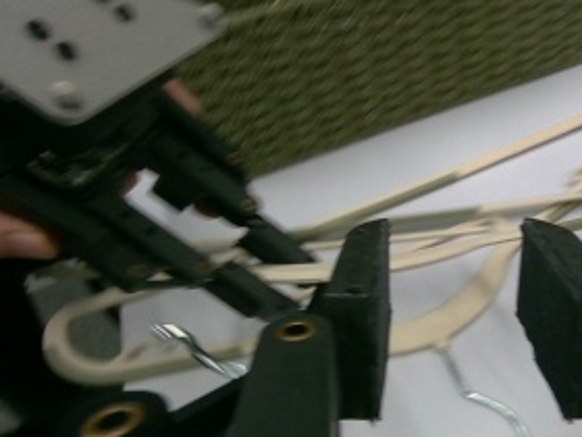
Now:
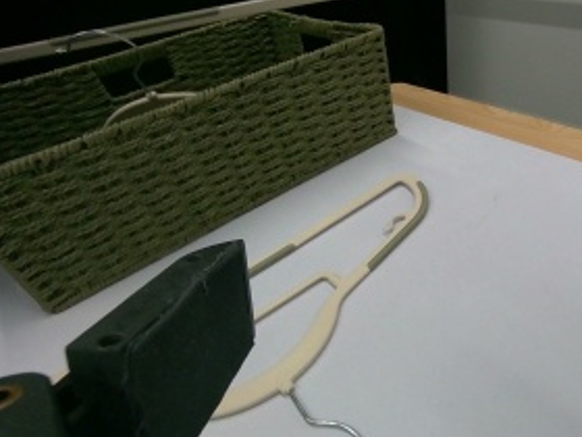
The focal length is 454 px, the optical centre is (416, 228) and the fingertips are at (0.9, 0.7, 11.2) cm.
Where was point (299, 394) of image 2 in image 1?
[455, 356]
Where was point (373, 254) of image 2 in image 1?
[552, 208]
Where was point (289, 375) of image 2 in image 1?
[447, 331]
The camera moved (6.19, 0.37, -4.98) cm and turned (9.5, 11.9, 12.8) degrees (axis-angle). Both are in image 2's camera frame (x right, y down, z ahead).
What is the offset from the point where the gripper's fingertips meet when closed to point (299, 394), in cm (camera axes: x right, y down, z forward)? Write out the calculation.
Same point in image 1: (455, 356)
Lens distortion: small
Without the rotation = (455, 356) rotated by (-9.5, -11.9, -12.8) degrees = (398, 439)
Disparity in x = 398 - 299 = 99 px
Pixels from centre = 398 - 416 = -18 px
Depth = (focal length · move right - pixels from centre · move ahead) / disparity = (454 · 6.19 - (-18) · (-4.98)) / 99 = (2810.26 - 89.64) / 99 = 2720.62 / 99 = 27.5 cm
Right of the camera = (x - centre x) · depth / focal length = (299 - 416) · 27.5 / 454 = -7.1 cm
Down from the camera = (y - centre y) · depth / focal length = (394 - 228) · 27.5 / 454 = 10.1 cm
From the fingertips = (right, down, depth) - fingertips = (-7.1, 10.1, 27.5) - (0.9, 0.7, 11.2) = (-8.0, 9.4, 16.3) cm
If I closed now, would that point be between the fingertips? no
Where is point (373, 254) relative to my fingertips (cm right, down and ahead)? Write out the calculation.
Same point in image 1: (552, 208)
Lens distortion: small
Without the rotation = (552, 208) rotated by (-9.5, -11.9, -12.8) degrees = (455, 264)
Disparity in x = 455 - 373 = 82 px
Pixels from centre = 455 - 416 = 39 px
Depth = (focal length · move right - pixels from centre · move ahead) / disparity = (454 · 6.19 - 39 · (-4.98)) / 82 = (2810.26 - (-194.22)) / 82 = 3004.48 / 82 = 36.6 cm
Right of the camera = (x - centre x) · depth / focal length = (373 - 416) · 36.6 / 454 = -3.5 cm
Down from the camera = (y - centre y) · depth / focal length = (254 - 228) · 36.6 / 454 = 2.1 cm
From the fingertips = (right, down, depth) - fingertips = (-3.5, 2.1, 36.6) - (0.9, 0.7, 11.2) = (-4.4, 1.4, 25.4) cm
If I closed now, would that point be between the fingertips? no
